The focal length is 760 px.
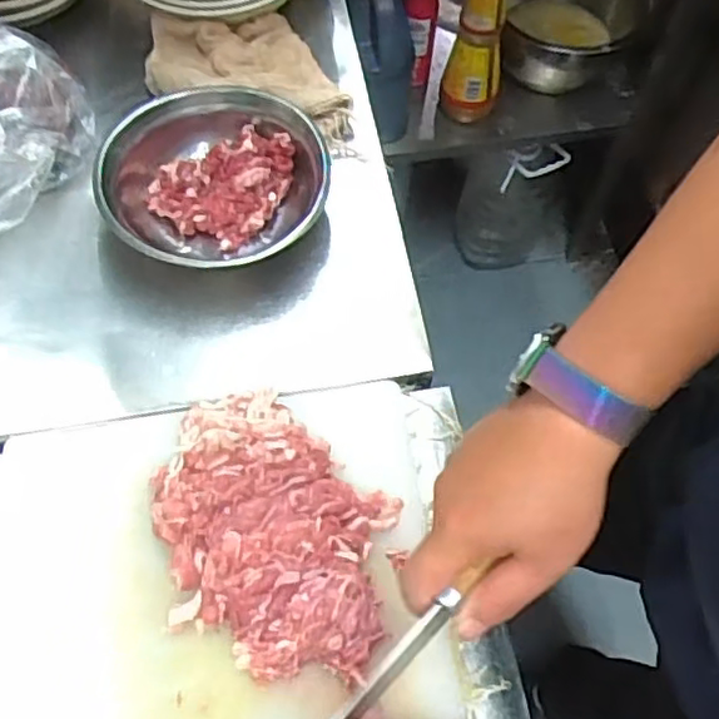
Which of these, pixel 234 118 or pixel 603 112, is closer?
pixel 234 118

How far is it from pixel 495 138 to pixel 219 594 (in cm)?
89.1

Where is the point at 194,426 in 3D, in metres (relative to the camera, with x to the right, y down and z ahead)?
(-0.113, 0.046, 0.519)

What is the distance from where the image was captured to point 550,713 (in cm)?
107.4

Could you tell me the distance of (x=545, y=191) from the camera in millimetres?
1375

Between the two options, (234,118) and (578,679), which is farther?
(578,679)

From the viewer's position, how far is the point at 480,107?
1129 millimetres

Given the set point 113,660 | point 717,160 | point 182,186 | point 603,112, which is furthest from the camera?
point 603,112

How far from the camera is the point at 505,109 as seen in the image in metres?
1.149

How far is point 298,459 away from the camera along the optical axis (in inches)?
20.04

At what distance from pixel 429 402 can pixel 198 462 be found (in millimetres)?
175

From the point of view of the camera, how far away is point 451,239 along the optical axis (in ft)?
4.757

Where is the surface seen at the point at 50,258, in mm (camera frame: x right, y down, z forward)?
(-244, -80, 600)

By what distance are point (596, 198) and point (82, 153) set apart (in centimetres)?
111.5

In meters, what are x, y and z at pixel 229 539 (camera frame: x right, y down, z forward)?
(-0.082, 0.114, 0.481)

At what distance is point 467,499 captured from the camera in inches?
15.44

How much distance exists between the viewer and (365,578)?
494 mm

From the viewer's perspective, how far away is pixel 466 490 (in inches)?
15.58

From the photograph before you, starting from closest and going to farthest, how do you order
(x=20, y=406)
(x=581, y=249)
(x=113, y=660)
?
(x=113, y=660) < (x=20, y=406) < (x=581, y=249)

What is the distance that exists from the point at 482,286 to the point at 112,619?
43.99 inches

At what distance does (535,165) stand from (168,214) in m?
0.835

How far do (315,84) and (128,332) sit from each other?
0.895ft

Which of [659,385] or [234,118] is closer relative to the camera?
[659,385]
